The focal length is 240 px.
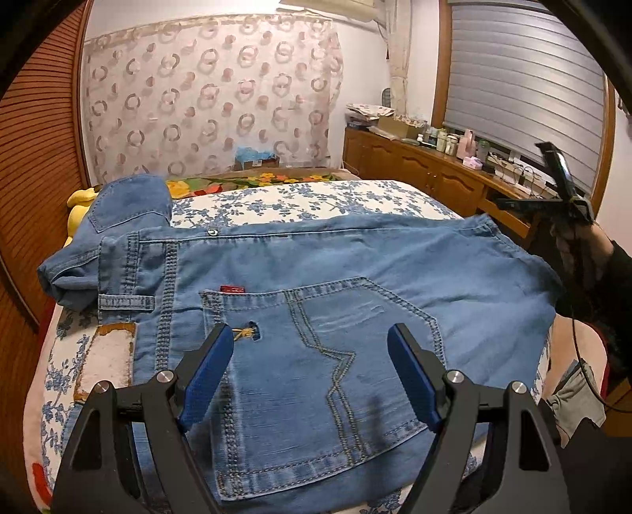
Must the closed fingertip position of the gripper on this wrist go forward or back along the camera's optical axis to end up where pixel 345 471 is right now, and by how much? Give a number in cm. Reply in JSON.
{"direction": "back", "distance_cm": 3.8}

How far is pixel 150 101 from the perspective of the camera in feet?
4.010

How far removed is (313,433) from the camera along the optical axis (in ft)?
0.358

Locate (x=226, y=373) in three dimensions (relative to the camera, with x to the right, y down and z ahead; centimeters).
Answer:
(-5.1, 6.4, 13.4)

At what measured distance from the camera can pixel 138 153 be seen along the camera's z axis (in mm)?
1404

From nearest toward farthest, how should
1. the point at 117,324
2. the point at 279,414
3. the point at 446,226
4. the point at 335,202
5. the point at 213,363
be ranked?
the point at 213,363 → the point at 279,414 → the point at 117,324 → the point at 446,226 → the point at 335,202

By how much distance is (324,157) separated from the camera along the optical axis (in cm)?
210.2

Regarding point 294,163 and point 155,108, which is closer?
point 155,108

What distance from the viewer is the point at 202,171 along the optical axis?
1745 millimetres

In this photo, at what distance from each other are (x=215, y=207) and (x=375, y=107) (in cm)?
208.6

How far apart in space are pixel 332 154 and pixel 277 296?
2221mm

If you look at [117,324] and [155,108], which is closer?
[117,324]

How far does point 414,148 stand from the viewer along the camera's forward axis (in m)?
1.450

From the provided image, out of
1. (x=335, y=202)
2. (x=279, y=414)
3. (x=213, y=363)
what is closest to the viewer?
(x=213, y=363)

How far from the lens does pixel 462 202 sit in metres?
1.234

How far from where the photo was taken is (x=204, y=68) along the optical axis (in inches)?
49.57

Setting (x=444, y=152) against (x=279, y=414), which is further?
(x=444, y=152)

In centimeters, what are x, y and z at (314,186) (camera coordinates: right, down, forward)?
(0.6, -15.6, 45.5)

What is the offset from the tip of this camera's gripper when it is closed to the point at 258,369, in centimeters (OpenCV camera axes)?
(-3.2, 2.7, 1.0)

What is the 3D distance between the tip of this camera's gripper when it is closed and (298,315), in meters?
0.051

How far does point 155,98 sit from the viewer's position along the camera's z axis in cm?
123.0

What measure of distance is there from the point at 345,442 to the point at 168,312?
0.146m

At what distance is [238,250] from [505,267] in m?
0.344

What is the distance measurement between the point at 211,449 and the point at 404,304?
0.179 metres

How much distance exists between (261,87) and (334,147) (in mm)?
877

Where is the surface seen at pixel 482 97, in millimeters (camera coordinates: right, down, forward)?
(1234, -1222, 1124)

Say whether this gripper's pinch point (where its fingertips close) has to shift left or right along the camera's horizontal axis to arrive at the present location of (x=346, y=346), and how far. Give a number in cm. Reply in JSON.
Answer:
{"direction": "right", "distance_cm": 2.4}
